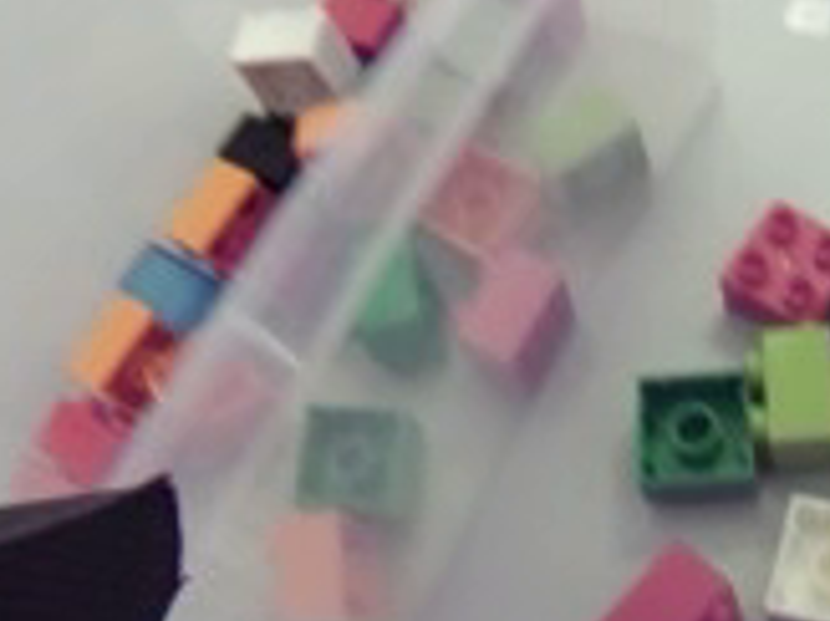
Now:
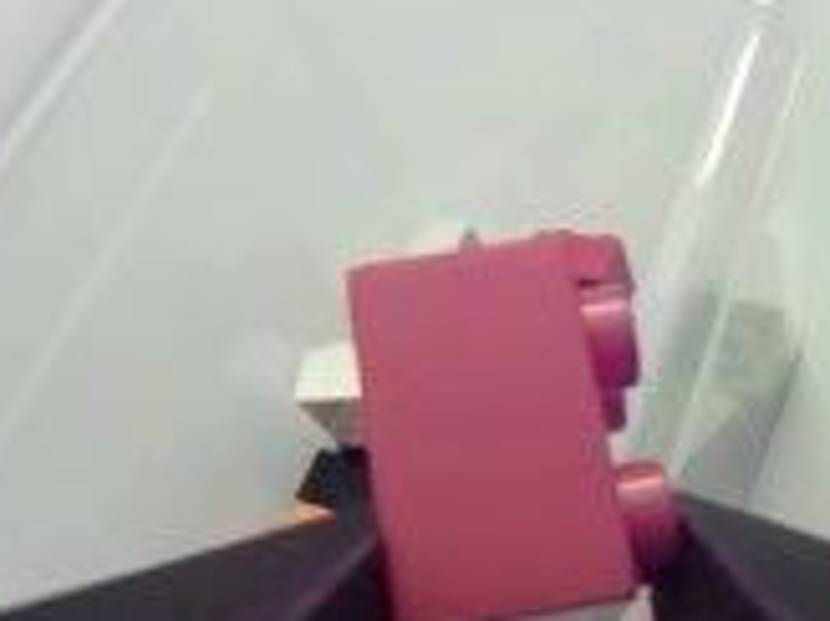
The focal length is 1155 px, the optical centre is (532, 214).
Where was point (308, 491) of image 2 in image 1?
[229, 152]
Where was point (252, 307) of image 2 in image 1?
out of view
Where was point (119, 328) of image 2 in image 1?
out of view
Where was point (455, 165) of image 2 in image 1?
out of view
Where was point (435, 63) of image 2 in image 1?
out of view
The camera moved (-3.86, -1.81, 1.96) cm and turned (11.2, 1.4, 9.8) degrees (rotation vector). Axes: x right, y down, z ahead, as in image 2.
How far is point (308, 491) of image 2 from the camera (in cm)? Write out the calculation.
Same point in image 1: (229, 152)
Lens distortion: too large to triangulate
Estimated depth: about 35.8 cm
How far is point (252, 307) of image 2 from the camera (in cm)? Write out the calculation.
Same point in image 1: out of view, so can't triangulate
Estimated depth: about 35.7 cm
